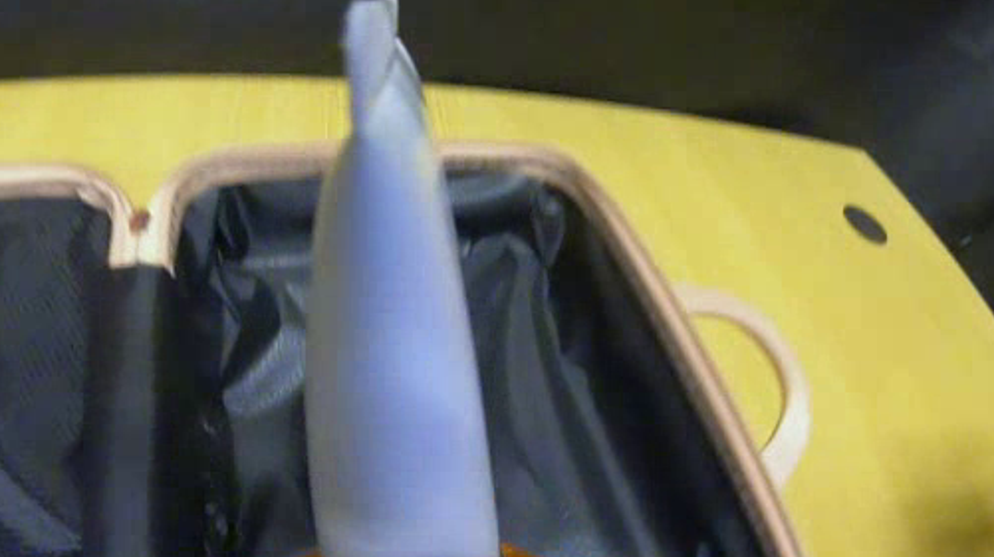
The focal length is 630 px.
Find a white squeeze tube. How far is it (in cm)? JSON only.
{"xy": [397, 363], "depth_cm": 9.7}
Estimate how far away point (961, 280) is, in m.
0.474
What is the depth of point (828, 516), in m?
0.278
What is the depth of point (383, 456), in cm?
9.5
